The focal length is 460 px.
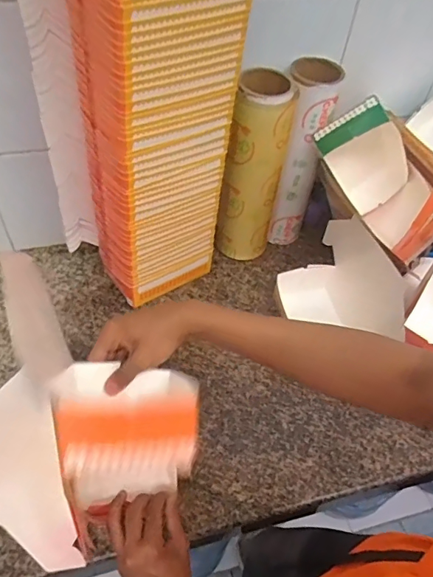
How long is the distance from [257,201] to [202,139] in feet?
0.67

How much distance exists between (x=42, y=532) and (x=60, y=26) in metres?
0.60

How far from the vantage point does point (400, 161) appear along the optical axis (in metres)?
0.90

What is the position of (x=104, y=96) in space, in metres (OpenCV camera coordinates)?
(-0.133, -0.213, 0.607)

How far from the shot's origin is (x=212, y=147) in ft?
2.43

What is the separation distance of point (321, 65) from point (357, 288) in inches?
14.66

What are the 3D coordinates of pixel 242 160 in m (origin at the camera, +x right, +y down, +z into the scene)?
(0.041, -0.192, 0.819)

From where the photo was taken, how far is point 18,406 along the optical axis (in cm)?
59.6

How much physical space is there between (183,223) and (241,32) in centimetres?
27.6

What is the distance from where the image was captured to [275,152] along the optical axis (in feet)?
2.69

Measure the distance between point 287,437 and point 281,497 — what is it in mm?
101

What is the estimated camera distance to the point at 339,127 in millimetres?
819

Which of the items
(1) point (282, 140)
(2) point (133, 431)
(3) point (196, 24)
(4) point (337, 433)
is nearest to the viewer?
(2) point (133, 431)

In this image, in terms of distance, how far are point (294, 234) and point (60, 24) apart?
55.3 cm

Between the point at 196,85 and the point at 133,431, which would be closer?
the point at 133,431

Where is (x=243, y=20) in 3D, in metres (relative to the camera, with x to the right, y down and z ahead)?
(0.031, -0.300, 0.626)

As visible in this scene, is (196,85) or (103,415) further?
(196,85)

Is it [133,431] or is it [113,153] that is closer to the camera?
[133,431]

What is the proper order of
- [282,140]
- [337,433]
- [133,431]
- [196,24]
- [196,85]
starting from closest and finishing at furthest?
[133,431], [196,24], [196,85], [337,433], [282,140]

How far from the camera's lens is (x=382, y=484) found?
679 mm

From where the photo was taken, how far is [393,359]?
44.9cm

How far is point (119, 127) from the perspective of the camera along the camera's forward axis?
2.020 feet

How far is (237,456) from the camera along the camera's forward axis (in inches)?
27.13
